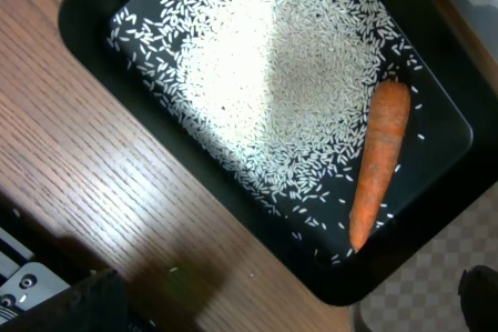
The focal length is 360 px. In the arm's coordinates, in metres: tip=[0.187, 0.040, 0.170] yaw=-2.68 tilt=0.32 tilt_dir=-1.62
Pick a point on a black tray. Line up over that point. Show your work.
Black tray: pixel (455, 163)
Spot straight below the gripper: (251, 161)
Offset right in the image ≈ 0.164 m
Offset up in the image ≈ -0.005 m
Image right, in the arm's axes = (cos(yaw), sin(yaw)) = (cos(-2.68), sin(-2.68)) = (-0.895, -0.445)
Image up, in the arm's axes = (-sin(yaw), cos(yaw)) = (0.445, -0.895)
Move = offset right · image right + offset up · image up = 0.164 · (-0.895, -0.445) + (-0.005) · (0.445, -0.895) = (-0.149, -0.069) m
Target = tip + move = (0.187, 0.040) + (-0.149, -0.069) = (0.038, -0.029) m
Distance to move = √((-0.149)² + (-0.069)²) = 0.164 m
Lined up before moving (within 0.02 m)? 0.164 ≥ 0.02, so no
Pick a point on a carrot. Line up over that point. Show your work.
Carrot: pixel (390, 107)
Spot straight below the gripper: (251, 161)
Offset right in the image ≈ 0.095 m
Offset up in the image ≈ 0.042 m
Image right, in the arm's axes = (cos(yaw), sin(yaw)) = (cos(-2.68), sin(-2.68)) = (-0.895, -0.445)
Image up, in the arm's axes = (-sin(yaw), cos(yaw)) = (0.445, -0.895)
Move = offset right · image right + offset up · image up = 0.095 · (-0.895, -0.445) + 0.042 · (0.445, -0.895) = (-0.066, -0.080) m
Target = tip + move = (0.187, 0.040) + (-0.066, -0.080) = (0.121, -0.040) m
Distance to move = √((-0.066)² + (-0.080)²) = 0.104 m
Lined up before moving (within 0.02 m)? 0.104 ≥ 0.02, so no
